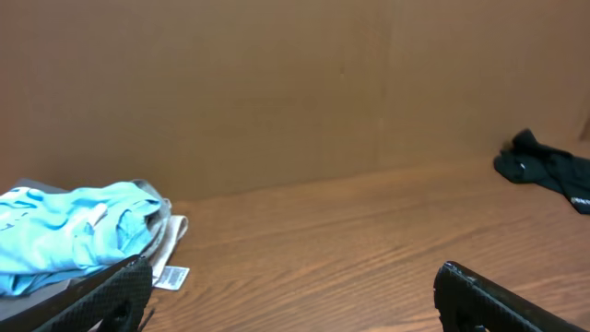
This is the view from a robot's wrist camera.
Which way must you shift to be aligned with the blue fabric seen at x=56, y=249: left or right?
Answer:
My answer: left.
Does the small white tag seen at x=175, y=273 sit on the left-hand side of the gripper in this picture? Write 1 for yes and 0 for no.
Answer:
1
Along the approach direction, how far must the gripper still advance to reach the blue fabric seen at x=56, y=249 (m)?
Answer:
0.180 m in the pointing direction.
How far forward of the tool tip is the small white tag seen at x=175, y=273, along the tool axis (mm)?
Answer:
Close to 248 mm.
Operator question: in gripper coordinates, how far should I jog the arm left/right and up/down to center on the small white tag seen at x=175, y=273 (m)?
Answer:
Shift 0.174 m left and 0.256 m down.
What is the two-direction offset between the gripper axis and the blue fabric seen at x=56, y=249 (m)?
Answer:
Shift 0.262 m left and 0.152 m down.
